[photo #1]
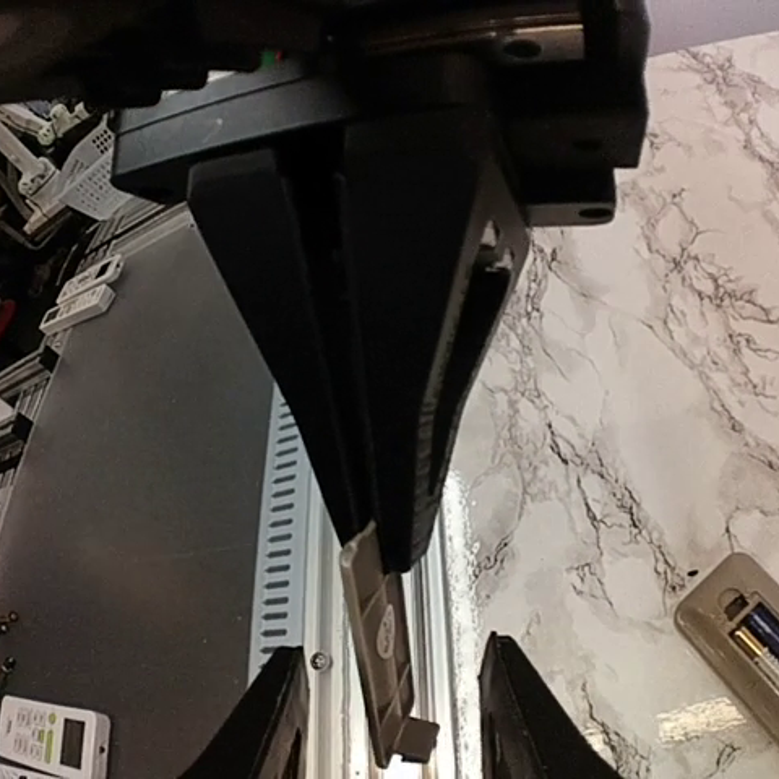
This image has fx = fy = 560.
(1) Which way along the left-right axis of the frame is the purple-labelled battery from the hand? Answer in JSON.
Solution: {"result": "right"}
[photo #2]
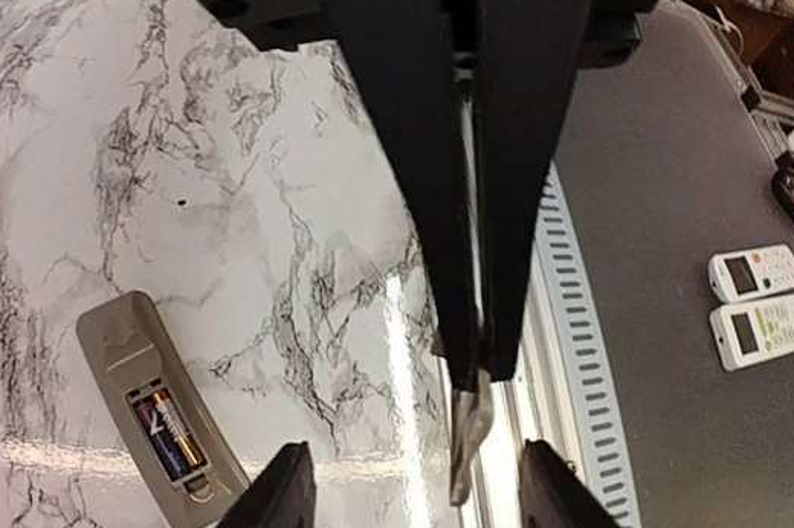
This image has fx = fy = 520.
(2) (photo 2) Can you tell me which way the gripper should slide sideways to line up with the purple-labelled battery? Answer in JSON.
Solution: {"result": "left"}
